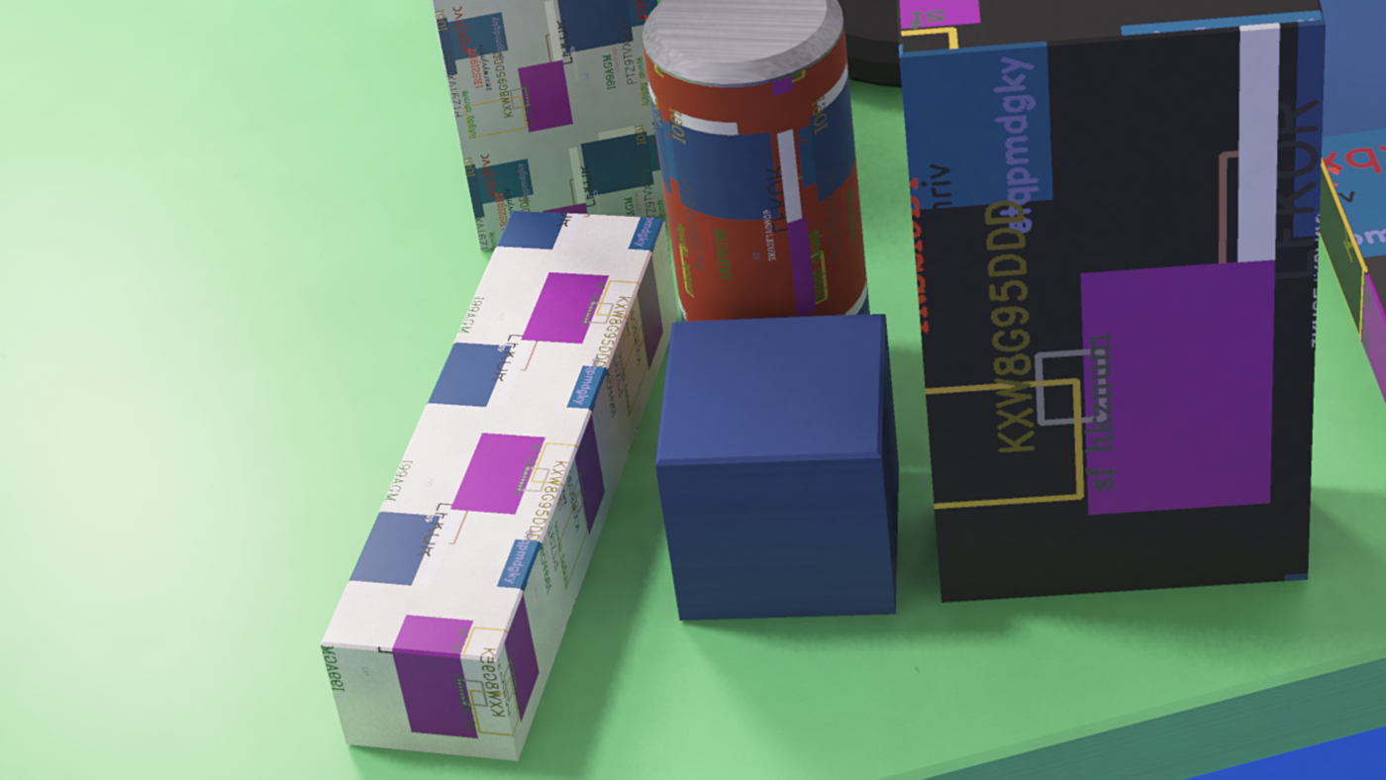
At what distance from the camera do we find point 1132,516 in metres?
0.784

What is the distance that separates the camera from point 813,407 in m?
0.784

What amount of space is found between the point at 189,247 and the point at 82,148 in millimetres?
75

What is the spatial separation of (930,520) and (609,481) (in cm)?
9.1

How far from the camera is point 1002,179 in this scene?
715 millimetres

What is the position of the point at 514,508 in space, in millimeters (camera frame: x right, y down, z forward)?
(-47, 31, 797)

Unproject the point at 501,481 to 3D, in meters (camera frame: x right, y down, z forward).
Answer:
(-0.051, 0.024, 0.805)

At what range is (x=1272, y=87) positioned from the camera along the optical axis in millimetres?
697

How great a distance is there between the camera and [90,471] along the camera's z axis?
2.909 ft

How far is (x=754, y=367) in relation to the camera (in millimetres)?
799

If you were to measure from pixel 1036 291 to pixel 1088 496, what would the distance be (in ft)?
0.228

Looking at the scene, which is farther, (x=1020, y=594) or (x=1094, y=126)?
(x=1020, y=594)

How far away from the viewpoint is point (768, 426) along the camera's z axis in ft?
2.560

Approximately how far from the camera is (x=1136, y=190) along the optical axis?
71.6 cm

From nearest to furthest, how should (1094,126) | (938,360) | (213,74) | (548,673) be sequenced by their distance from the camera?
(1094,126)
(938,360)
(548,673)
(213,74)

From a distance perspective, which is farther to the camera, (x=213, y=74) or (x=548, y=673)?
(x=213, y=74)

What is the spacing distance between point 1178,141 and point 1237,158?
15 millimetres
